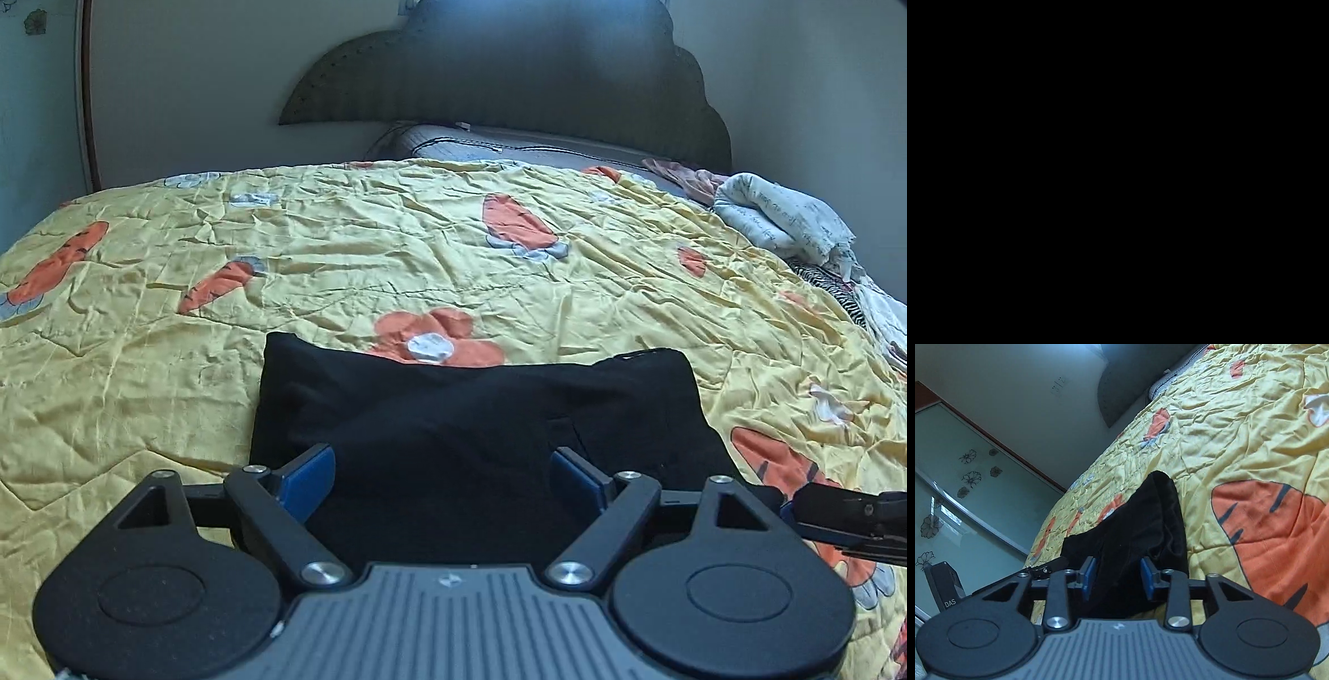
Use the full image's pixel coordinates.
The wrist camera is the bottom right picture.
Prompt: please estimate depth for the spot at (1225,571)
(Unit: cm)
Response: 14.4 cm

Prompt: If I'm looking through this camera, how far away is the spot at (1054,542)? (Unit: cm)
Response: 64.5 cm

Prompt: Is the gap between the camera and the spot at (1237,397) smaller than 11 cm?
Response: no

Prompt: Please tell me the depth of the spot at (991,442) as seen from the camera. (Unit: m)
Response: 1.626 m

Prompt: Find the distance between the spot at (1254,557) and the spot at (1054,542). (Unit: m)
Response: 0.609 m

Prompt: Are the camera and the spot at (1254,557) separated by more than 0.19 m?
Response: no

